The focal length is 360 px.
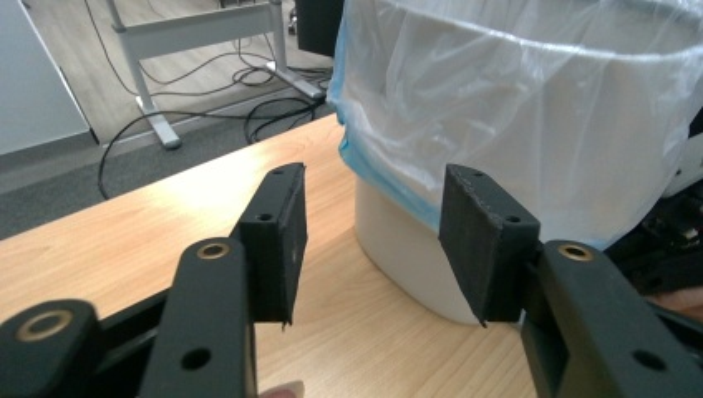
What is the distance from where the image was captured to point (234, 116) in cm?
174.8

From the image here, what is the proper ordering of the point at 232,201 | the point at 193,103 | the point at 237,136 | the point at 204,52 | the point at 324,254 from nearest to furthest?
the point at 324,254
the point at 232,201
the point at 237,136
the point at 193,103
the point at 204,52

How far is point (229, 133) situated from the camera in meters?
1.64

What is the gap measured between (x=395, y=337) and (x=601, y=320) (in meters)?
0.27

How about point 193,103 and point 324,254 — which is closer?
point 324,254

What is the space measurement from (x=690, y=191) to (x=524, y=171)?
0.557 ft

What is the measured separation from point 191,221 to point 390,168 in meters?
0.27

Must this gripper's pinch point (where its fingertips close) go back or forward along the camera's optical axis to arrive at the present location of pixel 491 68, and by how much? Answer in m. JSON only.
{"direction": "forward", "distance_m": 0.057}

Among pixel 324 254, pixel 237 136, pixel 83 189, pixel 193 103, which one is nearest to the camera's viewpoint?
pixel 324 254

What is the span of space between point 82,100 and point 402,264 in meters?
2.10

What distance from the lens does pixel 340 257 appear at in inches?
14.45

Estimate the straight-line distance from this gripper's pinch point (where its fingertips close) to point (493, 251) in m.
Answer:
0.04

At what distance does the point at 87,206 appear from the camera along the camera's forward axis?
1.27 m

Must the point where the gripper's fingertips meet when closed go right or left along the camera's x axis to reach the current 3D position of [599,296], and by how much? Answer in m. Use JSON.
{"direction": "right", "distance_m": 0.038}

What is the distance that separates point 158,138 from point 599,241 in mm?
1719

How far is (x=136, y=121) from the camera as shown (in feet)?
5.41

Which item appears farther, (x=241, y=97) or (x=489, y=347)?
(x=241, y=97)

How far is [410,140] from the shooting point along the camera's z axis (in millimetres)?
206

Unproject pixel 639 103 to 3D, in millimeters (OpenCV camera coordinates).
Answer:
(124, -41, 154)

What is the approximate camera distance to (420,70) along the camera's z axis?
0.19 meters

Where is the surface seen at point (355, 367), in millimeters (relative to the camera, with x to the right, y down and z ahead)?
(3, 135, 288)

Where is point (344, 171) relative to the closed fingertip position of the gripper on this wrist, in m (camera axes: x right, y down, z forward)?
(-0.015, -0.031, 0.362)

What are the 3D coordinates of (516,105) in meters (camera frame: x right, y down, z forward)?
(0.076, -0.043, 0.164)

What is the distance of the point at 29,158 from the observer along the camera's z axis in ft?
4.53

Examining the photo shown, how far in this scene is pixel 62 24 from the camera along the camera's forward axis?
254.9 cm

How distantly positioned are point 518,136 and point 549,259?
4.59 inches

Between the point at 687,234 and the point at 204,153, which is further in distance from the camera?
the point at 204,153
